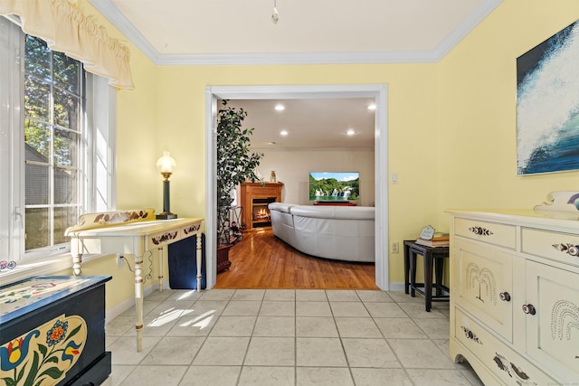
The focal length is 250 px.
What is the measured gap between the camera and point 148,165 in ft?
8.43

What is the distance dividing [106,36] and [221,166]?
1.62 meters

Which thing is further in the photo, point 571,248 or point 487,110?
point 487,110

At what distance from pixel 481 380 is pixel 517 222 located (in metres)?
0.82

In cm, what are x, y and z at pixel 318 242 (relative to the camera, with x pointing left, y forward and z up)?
(-46, 393, -78)

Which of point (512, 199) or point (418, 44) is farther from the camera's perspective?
point (418, 44)

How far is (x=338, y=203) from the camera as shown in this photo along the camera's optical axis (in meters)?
7.60

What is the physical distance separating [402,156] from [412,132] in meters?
0.28

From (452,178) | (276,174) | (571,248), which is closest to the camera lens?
(571,248)

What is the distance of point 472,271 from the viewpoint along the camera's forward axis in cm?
134

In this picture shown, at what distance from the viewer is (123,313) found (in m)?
2.12

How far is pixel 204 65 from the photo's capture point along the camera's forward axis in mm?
2688

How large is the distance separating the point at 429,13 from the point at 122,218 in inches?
118

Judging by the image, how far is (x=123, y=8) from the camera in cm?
198

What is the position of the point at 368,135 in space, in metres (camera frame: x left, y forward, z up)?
(-1.91, 6.00, 1.39)

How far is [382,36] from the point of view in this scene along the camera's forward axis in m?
2.35

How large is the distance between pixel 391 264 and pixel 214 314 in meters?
1.81

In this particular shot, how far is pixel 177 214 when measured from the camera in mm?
2697

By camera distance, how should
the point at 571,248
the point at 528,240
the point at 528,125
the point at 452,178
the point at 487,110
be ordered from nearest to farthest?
the point at 571,248, the point at 528,240, the point at 528,125, the point at 487,110, the point at 452,178

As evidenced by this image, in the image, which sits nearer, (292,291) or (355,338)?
(355,338)

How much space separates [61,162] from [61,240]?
0.54m

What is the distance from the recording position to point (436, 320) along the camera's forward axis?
201 centimetres

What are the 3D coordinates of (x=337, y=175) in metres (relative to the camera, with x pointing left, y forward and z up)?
(-1.47, 7.55, 0.52)
